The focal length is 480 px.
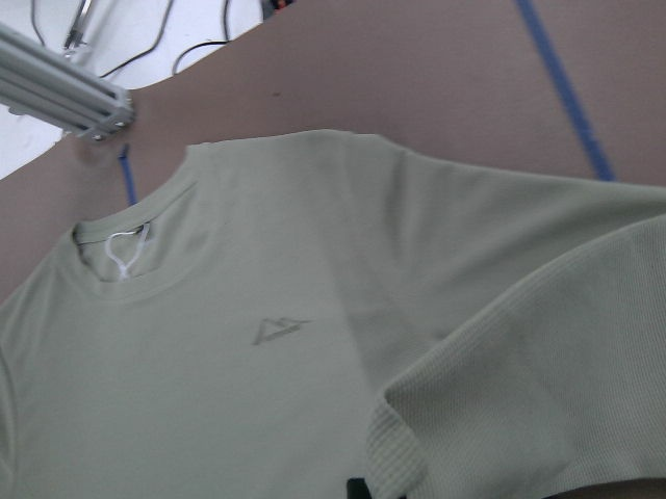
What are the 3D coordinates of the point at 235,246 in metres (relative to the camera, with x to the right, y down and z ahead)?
(-0.088, -0.001, 0.430)

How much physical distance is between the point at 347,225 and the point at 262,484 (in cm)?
21.7

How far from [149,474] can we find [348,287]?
249 millimetres

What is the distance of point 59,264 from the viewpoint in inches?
20.38

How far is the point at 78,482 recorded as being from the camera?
45.7 centimetres

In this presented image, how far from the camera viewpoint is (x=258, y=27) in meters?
0.460

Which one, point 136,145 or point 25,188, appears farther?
point 25,188

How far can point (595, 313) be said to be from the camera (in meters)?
0.249

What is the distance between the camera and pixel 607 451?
250 mm

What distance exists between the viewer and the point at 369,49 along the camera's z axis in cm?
40.8

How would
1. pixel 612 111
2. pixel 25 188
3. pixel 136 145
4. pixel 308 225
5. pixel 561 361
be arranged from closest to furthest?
pixel 561 361
pixel 612 111
pixel 308 225
pixel 136 145
pixel 25 188

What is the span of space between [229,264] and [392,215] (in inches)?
6.09

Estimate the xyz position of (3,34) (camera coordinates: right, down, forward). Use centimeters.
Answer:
(-26.1, -16.8, 37.7)

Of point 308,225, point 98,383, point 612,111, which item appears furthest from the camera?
point 98,383

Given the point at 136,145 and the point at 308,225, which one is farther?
the point at 136,145

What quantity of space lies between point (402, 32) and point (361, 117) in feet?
0.255

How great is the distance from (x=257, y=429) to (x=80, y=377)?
0.211 metres

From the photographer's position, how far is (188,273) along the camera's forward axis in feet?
1.467

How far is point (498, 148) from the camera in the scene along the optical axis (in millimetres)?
353

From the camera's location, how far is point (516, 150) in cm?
34.8

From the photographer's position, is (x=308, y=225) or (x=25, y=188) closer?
(x=308, y=225)

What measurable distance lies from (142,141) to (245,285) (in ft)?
0.663

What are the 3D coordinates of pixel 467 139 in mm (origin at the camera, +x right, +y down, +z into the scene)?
(101, -82, 363)
